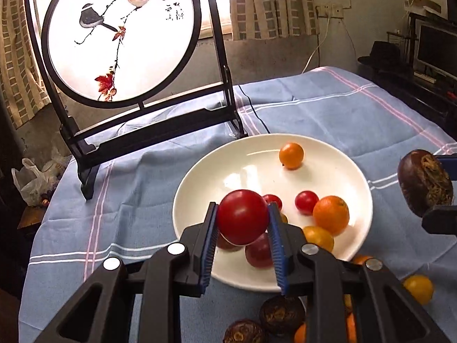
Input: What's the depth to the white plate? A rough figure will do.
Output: 260 millimetres
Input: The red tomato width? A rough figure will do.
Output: 27 millimetres
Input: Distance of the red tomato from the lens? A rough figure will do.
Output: 103 millimetres
